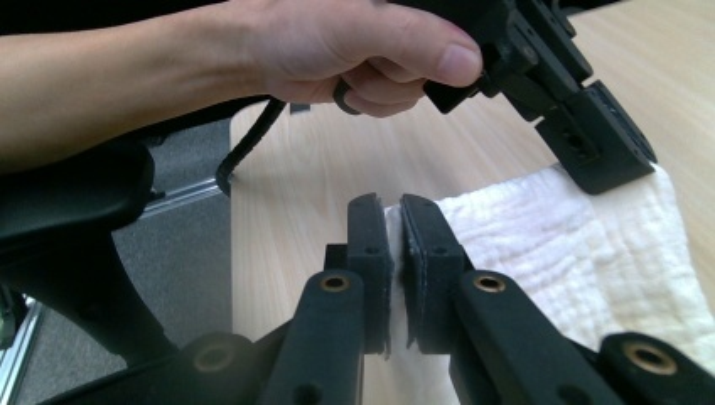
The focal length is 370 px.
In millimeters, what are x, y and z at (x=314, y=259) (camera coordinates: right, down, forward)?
(-29, 39, 249)

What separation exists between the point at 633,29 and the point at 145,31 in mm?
438

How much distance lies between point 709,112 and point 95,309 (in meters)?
0.551

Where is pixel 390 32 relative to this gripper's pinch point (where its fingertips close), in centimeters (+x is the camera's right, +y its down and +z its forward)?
(0.4, -7.3, 3.2)

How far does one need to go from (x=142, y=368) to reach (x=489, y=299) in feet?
1.433

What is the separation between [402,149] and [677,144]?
199 millimetres

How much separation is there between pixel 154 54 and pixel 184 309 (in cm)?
97.8

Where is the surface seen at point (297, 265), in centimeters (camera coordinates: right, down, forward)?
(-4.0, 4.3, 24.8)

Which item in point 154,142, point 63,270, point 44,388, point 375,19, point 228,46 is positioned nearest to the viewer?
point 375,19

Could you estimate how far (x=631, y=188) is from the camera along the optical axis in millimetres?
154

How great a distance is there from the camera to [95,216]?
0.795 feet

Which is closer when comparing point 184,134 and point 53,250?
point 53,250

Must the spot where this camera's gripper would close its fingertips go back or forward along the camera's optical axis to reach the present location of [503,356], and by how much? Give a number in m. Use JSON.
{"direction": "back", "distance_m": 0.061}

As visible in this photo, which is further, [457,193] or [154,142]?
[154,142]

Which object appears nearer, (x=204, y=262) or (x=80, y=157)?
(x=80, y=157)

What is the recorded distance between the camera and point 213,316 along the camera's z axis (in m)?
1.001

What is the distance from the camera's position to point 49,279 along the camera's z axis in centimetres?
29.6

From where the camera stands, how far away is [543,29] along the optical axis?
0.157 m

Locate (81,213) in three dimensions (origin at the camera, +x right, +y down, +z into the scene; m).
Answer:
(-0.184, 0.008, 0.243)

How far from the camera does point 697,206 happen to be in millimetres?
229

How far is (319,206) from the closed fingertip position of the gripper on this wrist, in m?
0.172

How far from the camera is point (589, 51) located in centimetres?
35.6

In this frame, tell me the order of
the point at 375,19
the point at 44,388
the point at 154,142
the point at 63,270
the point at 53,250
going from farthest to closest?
the point at 154,142 > the point at 44,388 > the point at 63,270 > the point at 53,250 > the point at 375,19

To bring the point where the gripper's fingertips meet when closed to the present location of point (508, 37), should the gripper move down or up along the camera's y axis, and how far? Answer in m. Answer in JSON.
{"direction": "up", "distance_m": 0.066}

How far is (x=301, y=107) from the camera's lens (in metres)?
0.373

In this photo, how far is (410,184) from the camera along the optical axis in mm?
280

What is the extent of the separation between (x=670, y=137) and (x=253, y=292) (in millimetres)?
319
